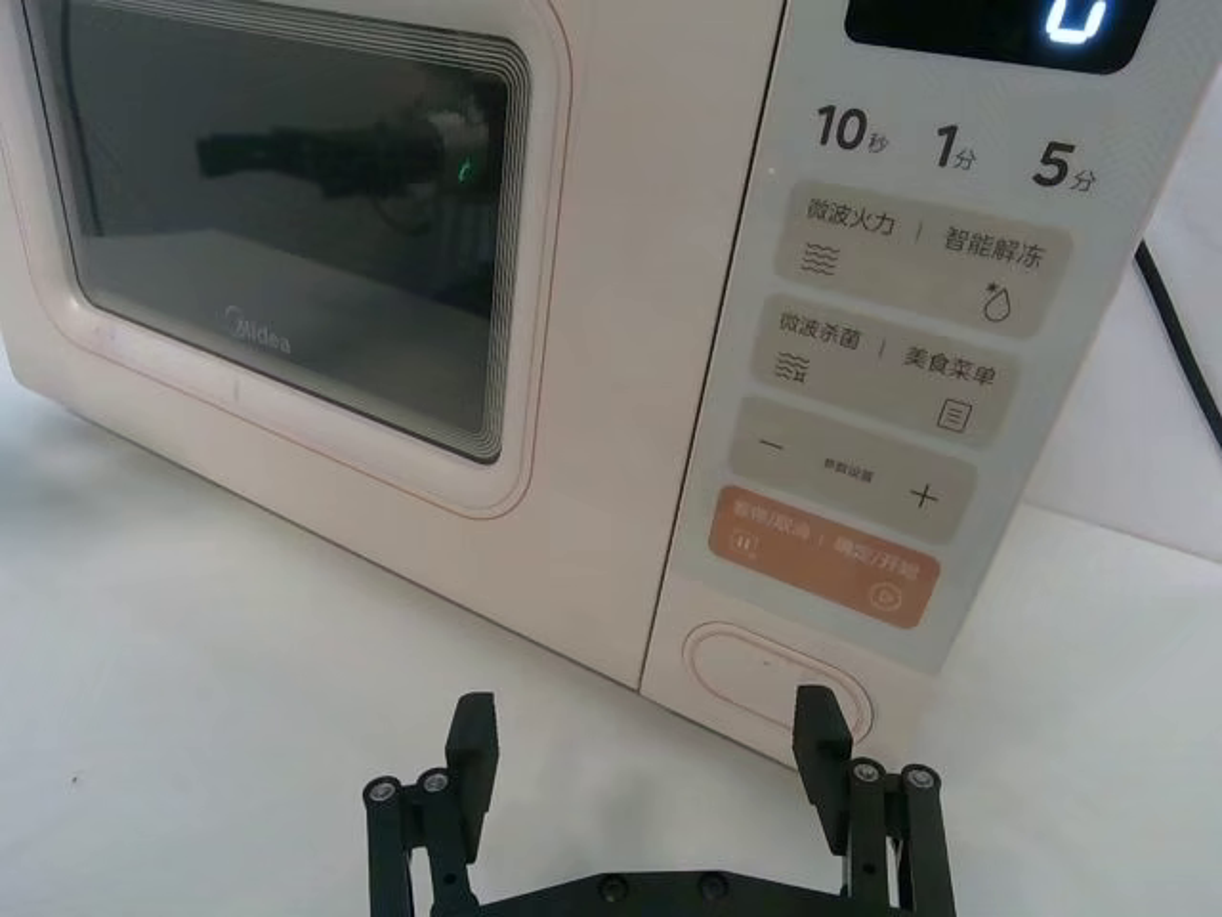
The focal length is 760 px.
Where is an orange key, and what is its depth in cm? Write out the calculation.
Pixel: (827, 566)
Edge pixels: (714, 515), (930, 597)
Size in the image = sqrt((930 - 714)^2 + (597 - 515)^2) = 231 px
True size ≈ 5.8 cm
Depth = focal length * true size / size in the image = 760 * 5.8 / 231 = 19.1 cm
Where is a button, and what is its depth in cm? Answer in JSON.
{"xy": [772, 679], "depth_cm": 22.0}
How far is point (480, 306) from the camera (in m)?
0.226
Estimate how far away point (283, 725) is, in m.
0.234
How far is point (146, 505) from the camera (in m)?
0.320
